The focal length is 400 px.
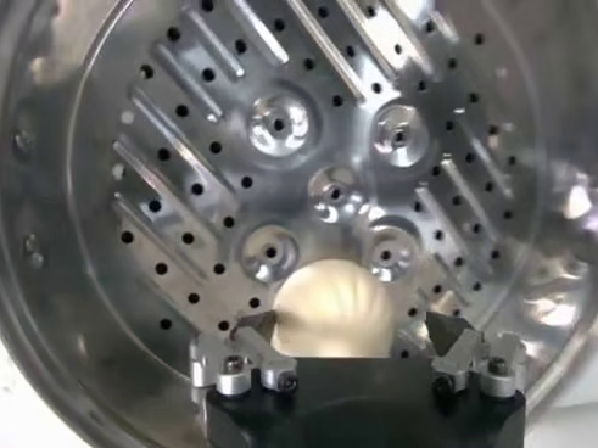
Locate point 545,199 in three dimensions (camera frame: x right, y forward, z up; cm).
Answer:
(15.9, 24.4, 1.6)

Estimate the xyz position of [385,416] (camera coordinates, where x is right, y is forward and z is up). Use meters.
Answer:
(0.029, 0.129, -0.064)

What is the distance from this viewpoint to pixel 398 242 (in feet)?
0.876

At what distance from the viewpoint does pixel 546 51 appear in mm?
214

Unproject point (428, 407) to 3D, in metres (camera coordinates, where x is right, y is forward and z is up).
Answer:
(0.044, 0.133, -0.063)

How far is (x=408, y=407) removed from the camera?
13.3cm

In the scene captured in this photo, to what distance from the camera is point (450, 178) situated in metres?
0.267

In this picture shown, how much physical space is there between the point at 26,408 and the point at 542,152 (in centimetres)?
48.5

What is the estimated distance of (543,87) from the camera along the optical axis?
0.741ft

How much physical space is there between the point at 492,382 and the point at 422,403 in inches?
1.11

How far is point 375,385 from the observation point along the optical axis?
0.480ft

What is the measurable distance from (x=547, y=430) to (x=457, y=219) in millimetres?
356

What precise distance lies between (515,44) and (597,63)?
0.048 meters

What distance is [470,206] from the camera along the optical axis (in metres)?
0.267

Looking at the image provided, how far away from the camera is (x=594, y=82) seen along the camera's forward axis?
198mm

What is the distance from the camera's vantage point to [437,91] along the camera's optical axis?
0.256m
